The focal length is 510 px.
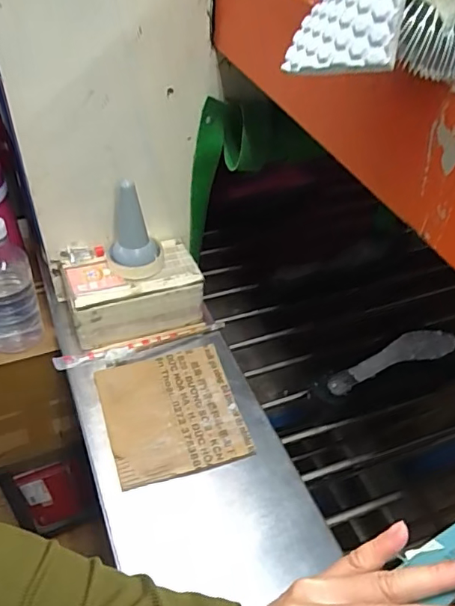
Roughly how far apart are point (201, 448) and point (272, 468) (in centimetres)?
9.4

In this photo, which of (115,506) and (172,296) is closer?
(115,506)

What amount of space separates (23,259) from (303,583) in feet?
2.355

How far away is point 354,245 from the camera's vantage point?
98.8 cm

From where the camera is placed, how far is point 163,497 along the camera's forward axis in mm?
608

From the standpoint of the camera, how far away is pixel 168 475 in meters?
0.621

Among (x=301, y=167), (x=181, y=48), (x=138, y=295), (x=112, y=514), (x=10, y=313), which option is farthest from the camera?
(x=301, y=167)

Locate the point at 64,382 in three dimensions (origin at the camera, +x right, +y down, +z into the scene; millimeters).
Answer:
(-300, 150, 938)

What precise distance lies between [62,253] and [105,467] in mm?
342

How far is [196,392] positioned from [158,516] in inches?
7.09

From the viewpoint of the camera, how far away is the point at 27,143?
699 mm

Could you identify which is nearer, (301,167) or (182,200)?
(182,200)

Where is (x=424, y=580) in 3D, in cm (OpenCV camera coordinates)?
(9.5, 13.4, 23.9)

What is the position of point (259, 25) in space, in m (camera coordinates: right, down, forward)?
(0.034, -0.303, 0.588)

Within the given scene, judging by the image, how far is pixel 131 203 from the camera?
732mm

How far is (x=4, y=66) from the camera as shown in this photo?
64.8 centimetres

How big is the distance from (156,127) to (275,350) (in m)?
0.416

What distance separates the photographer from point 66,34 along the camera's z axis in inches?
22.40

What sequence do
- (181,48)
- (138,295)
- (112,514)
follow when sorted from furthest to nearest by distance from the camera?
(138,295) > (181,48) > (112,514)

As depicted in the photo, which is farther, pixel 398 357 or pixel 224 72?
pixel 398 357

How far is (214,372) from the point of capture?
2.431 feet

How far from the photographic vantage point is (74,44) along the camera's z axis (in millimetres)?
584

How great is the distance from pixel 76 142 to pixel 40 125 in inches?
1.95
